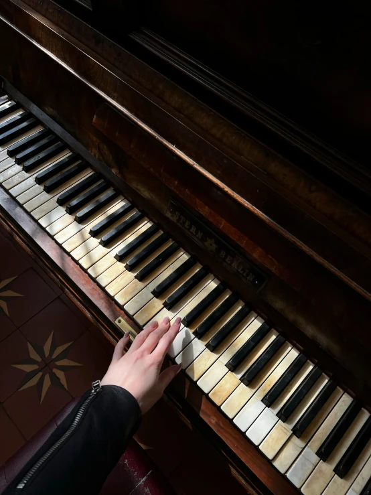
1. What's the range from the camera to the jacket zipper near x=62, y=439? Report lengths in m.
Approx. 0.540 metres.
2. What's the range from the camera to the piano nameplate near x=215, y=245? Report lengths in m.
Approx. 0.654 metres.
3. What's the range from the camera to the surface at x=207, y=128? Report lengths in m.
Approx. 0.616 metres.
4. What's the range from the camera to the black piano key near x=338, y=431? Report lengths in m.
Approx. 0.599 metres.
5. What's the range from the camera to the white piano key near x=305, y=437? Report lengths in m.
Approx. 0.600 metres.
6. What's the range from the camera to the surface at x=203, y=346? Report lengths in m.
Approx. 0.646 metres.
